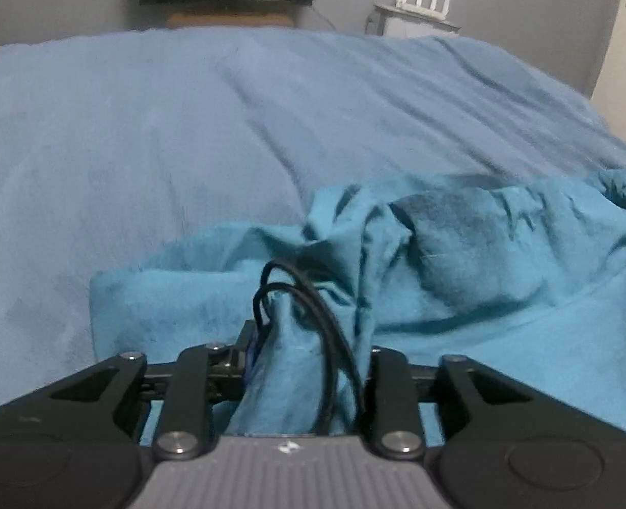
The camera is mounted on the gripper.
| more remote of the spot at pixel (554, 10) and the spot at pixel (135, 12) | spot at pixel (554, 10) |
| the spot at pixel (238, 190) range from camera (mm) | 349 |
| camera-to-spot at pixel (340, 50) distance (mm) | 753 |
